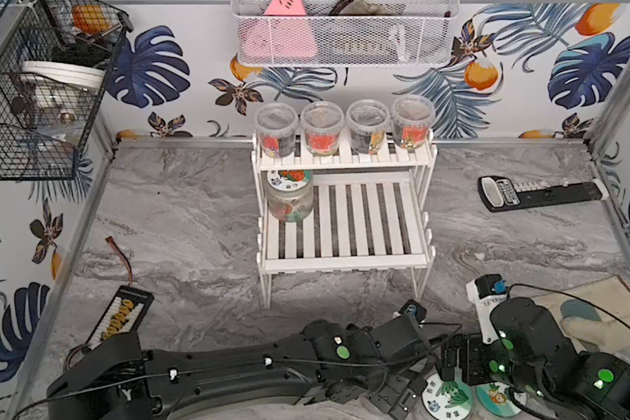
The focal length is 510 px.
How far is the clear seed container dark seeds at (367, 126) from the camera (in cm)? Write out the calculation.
Real span ~ 8.6 cm
Endpoints: (367, 100), (367, 153)
Span in the image = 153 - 100 = 53 px
Depth = focal length * real span / span in the image = 510 * 8.6 / 53 = 82.8 cm
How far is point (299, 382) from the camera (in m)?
0.521
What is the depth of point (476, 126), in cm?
125.5
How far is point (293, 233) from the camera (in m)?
0.918
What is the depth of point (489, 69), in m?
1.123
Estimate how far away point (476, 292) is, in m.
0.729
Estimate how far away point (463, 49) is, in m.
1.080
